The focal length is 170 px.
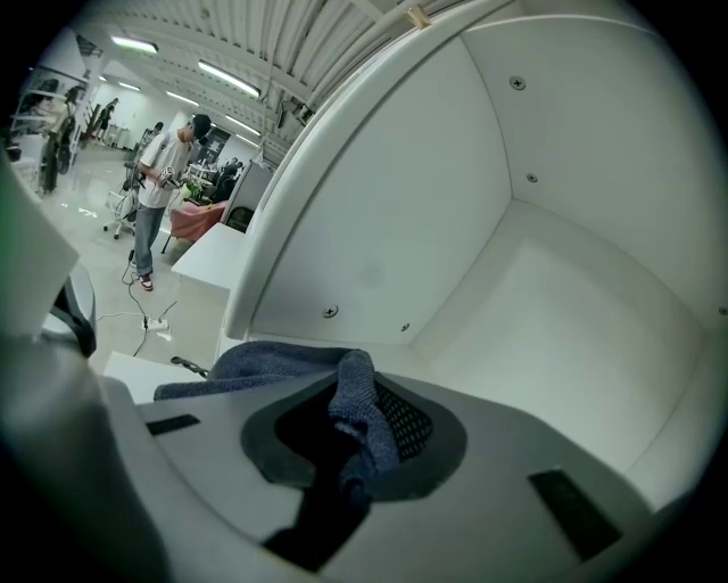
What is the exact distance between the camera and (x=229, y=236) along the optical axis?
51.73 inches

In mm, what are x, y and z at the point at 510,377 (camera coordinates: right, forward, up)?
(192, 166, -117)

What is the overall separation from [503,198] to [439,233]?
0.490ft

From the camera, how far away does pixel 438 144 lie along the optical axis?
104mm

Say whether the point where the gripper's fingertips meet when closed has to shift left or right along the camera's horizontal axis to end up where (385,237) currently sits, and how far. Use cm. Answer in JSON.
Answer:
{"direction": "right", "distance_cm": 2.5}

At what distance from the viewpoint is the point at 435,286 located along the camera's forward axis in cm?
21.4

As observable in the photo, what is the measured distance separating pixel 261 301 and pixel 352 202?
0.090 metres

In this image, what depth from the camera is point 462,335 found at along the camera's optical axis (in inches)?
8.93

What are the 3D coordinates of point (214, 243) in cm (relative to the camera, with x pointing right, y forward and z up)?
(-117.0, 110.0, 35.2)

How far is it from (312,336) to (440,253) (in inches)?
6.33

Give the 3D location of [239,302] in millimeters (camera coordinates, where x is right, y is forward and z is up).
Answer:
(-82, 102, -10)

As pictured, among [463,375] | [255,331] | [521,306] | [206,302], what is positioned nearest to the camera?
[255,331]

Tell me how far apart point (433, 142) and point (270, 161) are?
3557mm

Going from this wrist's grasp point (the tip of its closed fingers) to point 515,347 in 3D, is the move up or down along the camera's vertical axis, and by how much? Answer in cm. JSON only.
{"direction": "down", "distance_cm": 2.5}

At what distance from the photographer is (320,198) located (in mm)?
93

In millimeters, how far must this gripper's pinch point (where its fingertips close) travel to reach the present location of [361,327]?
76

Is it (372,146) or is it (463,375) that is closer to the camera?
(372,146)

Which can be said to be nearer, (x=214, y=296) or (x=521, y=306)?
(x=521, y=306)

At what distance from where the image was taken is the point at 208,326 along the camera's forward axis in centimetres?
72.9

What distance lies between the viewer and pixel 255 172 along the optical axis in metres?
1.605

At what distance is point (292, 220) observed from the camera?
0.092 meters

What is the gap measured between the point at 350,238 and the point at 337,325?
8.4 cm

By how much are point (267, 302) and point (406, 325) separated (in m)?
0.181

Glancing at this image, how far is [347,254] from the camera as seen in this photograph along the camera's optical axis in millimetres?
123

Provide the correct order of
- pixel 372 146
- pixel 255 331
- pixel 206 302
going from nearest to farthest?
pixel 372 146 → pixel 255 331 → pixel 206 302

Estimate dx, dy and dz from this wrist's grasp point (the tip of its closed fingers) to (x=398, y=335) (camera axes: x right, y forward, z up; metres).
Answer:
(0.060, 0.130, -0.015)
